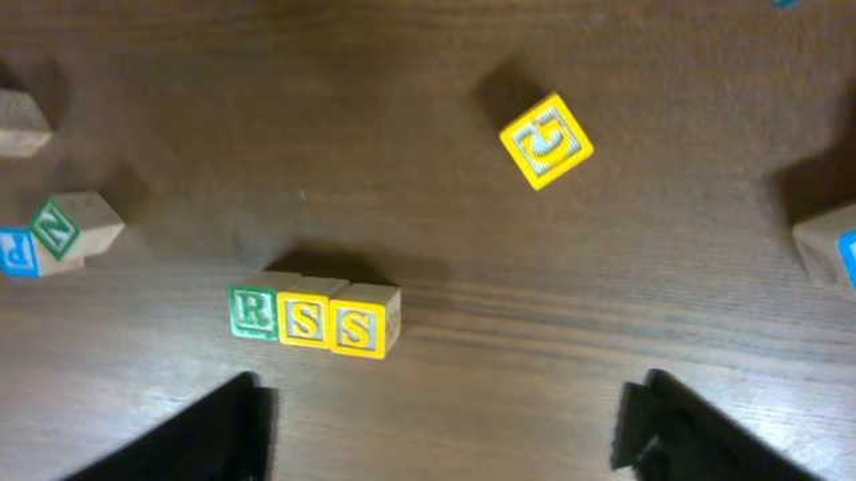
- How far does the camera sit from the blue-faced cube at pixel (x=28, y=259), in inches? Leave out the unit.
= 10.6
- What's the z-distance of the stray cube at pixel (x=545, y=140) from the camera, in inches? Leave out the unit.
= 7.5
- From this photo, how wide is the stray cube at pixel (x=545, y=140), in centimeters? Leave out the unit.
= 3.0
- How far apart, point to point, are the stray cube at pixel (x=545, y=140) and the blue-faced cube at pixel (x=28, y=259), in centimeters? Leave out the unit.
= 31.7
